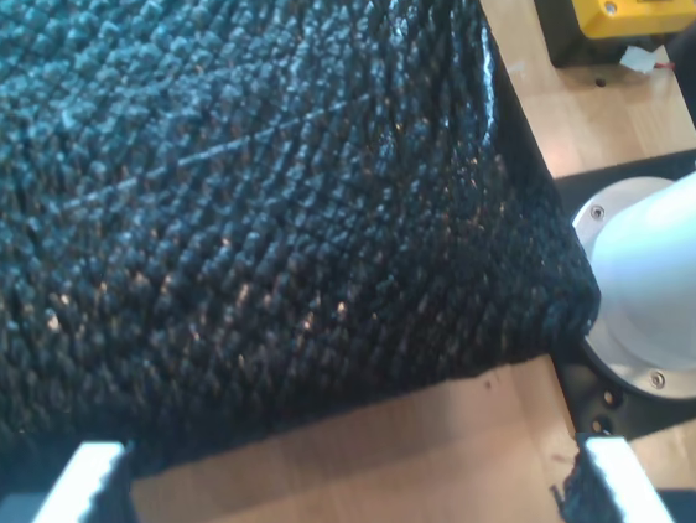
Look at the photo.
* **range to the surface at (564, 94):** 45 centimetres
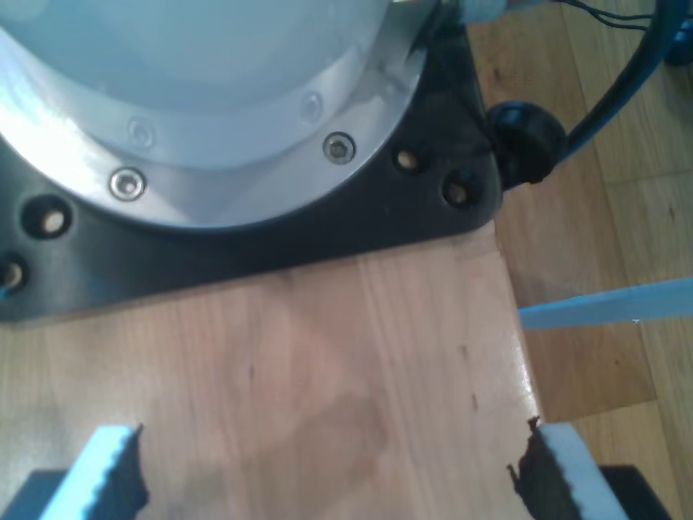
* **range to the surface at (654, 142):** 114 centimetres
